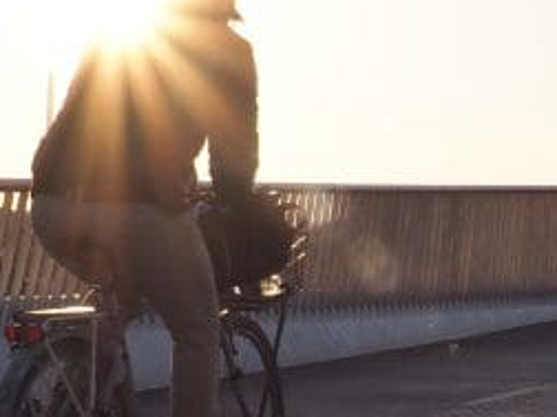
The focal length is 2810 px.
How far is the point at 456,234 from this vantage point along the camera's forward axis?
79.2 ft

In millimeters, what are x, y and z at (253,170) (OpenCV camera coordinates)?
(-78, -117, 8790)

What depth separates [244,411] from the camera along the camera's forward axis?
9.54 m

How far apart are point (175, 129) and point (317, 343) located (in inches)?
469

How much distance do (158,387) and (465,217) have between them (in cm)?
780

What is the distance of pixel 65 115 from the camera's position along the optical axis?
331 inches

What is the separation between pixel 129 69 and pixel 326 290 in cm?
1239

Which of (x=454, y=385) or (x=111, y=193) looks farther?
(x=454, y=385)

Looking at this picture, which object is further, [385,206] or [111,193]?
[385,206]

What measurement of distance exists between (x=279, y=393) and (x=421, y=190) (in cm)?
1379

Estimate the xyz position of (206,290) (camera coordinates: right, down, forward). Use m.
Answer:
(-0.22, 0.25, 8.60)

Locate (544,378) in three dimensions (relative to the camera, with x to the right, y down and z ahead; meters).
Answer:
(1.77, 1.13, 18.59)

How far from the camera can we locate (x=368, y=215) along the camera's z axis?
870 inches

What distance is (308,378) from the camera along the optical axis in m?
18.7

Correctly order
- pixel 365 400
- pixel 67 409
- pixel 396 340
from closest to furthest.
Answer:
1. pixel 67 409
2. pixel 365 400
3. pixel 396 340

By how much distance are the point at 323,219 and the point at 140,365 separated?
4631 millimetres

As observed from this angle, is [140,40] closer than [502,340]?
Yes

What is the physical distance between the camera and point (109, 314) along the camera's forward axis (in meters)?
8.32

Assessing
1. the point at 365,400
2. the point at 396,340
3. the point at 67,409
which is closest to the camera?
the point at 67,409

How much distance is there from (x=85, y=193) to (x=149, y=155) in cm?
22

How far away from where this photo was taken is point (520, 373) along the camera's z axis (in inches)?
752

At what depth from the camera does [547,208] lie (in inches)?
1061

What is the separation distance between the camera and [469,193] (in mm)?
24930
